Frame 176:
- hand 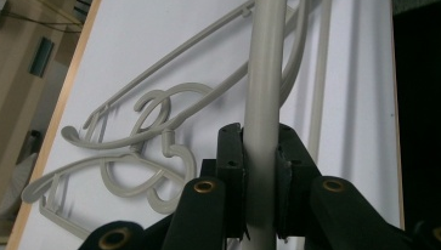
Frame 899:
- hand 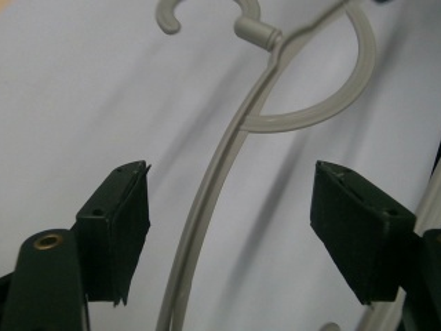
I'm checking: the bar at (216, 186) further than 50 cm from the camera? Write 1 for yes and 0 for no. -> 0
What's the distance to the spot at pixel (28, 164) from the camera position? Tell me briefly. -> Approximately 25.7 cm.
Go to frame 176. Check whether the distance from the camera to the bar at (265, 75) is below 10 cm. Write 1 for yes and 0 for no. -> 1
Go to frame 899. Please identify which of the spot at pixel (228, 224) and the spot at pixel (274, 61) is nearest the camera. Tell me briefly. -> The spot at pixel (228, 224), it seems.
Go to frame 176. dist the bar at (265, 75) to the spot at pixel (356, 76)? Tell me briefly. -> The distance is about 14.8 cm.
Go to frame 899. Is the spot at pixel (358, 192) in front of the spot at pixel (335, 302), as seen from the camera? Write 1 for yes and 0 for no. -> 1
